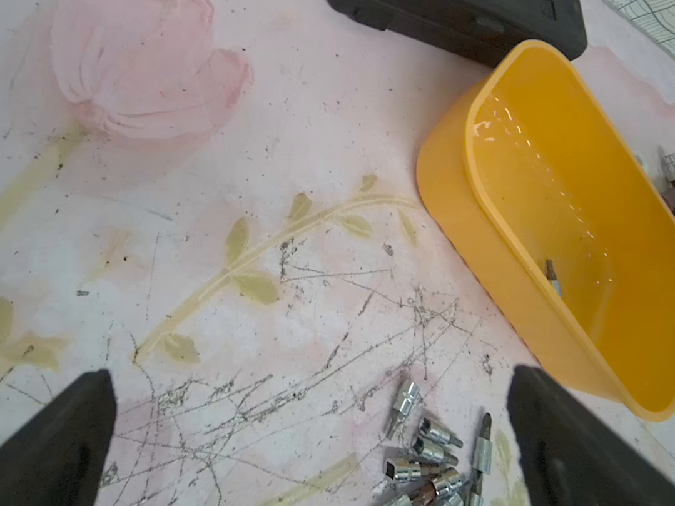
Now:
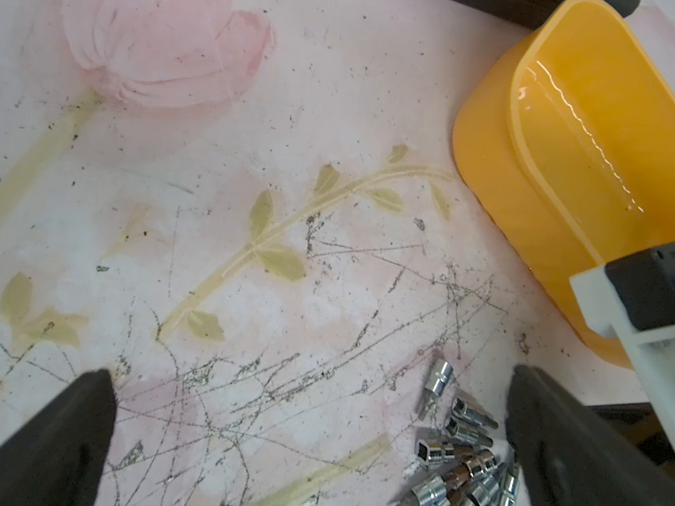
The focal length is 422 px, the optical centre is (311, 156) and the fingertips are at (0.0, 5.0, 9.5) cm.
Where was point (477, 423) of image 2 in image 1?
[442, 442]
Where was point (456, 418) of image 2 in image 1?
[422, 437]
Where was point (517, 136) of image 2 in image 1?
[472, 169]
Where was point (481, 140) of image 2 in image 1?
[441, 172]
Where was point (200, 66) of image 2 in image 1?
[181, 100]
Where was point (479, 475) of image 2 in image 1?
[445, 493]
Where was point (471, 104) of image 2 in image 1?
[433, 138]
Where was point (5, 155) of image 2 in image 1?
out of view
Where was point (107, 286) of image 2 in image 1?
[87, 310]
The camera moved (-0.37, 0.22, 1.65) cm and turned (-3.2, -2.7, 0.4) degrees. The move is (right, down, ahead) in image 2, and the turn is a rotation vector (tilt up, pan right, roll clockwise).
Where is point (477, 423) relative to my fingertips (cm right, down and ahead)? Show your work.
Same point in image 1: (442, 442)
Lens distortion: small
Corrected for the turn = (442, 442) rotated by (3.2, 2.7, -0.4) degrees = (461, 412)
Disparity in x = 461 - 477 = -16 px
Pixels from centre = 461 - 311 = 150 px
Depth = (focal length * move right - pixels from centre * move ahead) / disparity = (422 * (-0.37) - 150 * 1.65) / (-16) = (-156.14 - 247.5) / (-16) = -403.64 / (-16) = 25.2 cm
Right of the camera: about 9.9 cm
Down from the camera: about 14.9 cm
Offset = (right, down, depth) - fingertips = (9.9, 14.9, 25.2) - (0.0, 5.0, 9.5) = (9.9, 9.9, 15.7) cm
Between the fingers? no
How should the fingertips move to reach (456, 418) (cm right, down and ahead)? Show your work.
Same point in image 1: (422, 437)
Lens distortion: small
Corrected for the turn = (422, 437) rotated by (3.2, 2.7, -0.4) degrees = (441, 407)
Disparity in x = 441 - 456 = -15 px
Pixels from centre = 441 - 311 = 130 px
Depth = (focal length * move right - pixels from centre * move ahead) / disparity = (422 * (-0.37) - 130 * 1.65) / (-15) = (-156.14 - 214.5) / (-15) = -370.64 / (-15) = 24.7 cm
Right of the camera: about 8.5 cm
Down from the camera: about 14.4 cm
Offset = (right, down, depth) - fingertips = (8.5, 14.4, 24.7) - (0.0, 5.0, 9.5) = (8.5, 9.4, 15.2) cm
Between the fingers? no
